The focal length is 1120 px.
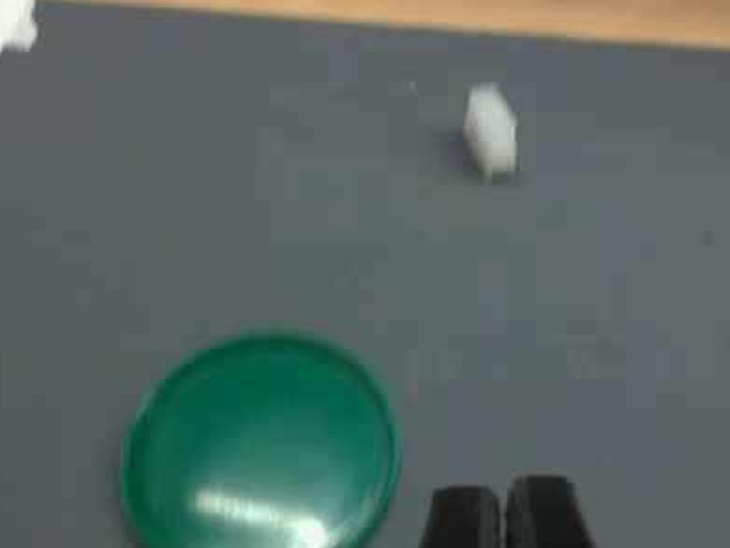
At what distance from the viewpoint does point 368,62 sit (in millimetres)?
474

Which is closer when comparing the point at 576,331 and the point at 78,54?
the point at 576,331

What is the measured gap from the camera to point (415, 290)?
403mm

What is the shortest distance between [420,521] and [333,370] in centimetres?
6.0

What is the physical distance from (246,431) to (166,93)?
16.6cm

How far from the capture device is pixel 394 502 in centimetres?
35.5

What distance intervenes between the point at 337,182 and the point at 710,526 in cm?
18.7

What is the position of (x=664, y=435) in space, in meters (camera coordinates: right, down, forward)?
(0.097, 0.053, 0.362)

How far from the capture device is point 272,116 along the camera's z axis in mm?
459

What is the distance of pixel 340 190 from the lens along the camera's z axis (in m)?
0.433

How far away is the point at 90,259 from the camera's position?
1.382 ft

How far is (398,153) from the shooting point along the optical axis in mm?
443

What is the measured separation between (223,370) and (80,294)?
0.216 feet

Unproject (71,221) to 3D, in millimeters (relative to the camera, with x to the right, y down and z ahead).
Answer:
(-109, -19, 432)

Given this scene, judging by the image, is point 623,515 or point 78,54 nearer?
point 623,515

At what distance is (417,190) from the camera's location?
0.430 meters

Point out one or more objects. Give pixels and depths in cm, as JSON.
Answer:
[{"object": "green lid", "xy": [260, 459], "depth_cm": 36.2}]

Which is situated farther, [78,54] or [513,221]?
[78,54]
